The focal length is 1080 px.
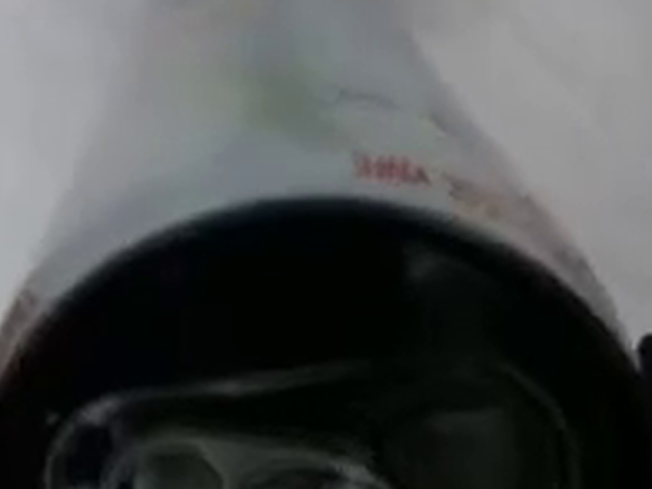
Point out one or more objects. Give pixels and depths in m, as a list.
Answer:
- dark-topped can (317, 477): 0.087 m

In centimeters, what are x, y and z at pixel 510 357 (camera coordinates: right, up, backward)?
(1.4, -0.9, -8.5)

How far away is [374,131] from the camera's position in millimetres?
92

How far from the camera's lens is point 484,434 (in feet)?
0.286

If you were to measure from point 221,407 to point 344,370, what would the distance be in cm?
1.0

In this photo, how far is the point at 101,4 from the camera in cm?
22.5

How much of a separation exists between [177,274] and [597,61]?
0.175 m

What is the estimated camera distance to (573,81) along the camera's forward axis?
0.238m

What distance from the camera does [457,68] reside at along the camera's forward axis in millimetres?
235

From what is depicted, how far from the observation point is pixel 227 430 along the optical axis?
0.086 m

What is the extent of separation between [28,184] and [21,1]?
4.2 centimetres

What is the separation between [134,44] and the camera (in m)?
0.229

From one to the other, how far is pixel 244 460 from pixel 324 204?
0.022 meters

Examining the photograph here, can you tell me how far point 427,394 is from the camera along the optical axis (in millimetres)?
86

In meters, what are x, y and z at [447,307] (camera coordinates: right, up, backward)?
(0.009, -0.005, -0.084)
